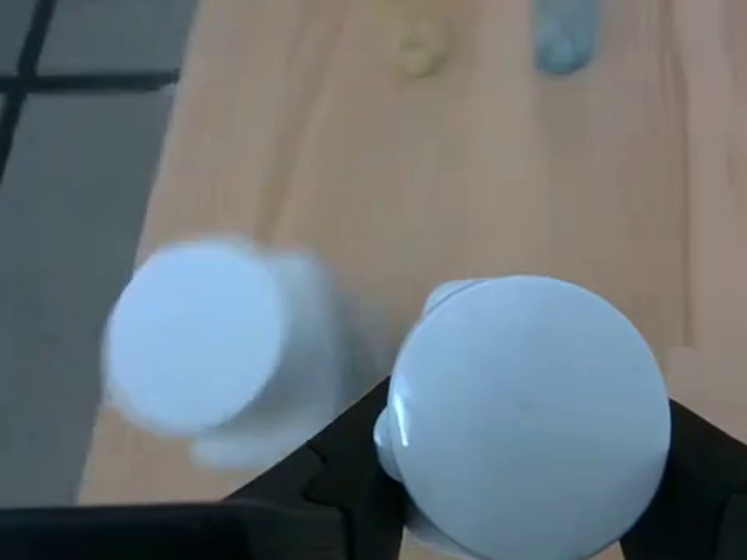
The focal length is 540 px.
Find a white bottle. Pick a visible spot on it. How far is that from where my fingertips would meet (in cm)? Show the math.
Where the fingertips would meet: pixel (495, 400), depth: about 11.0 cm
White bottle: pixel (524, 427), depth: about 7.3 cm
Ahead = object depth - fingertip depth = 7.3 - 11.0 = -3.7 cm
Right of the fingertips: about 0.1 cm
Down from the fingertips: about -0.3 cm
Straight-line distance = sqrt(ahead^2 + right^2 + down^2) = sqrt((-3.7)^2 + 0.1^2 + (-0.3)^2) = 3.7 cm
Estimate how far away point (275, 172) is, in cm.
21.1
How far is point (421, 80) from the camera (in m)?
0.210
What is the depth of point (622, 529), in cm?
7.1
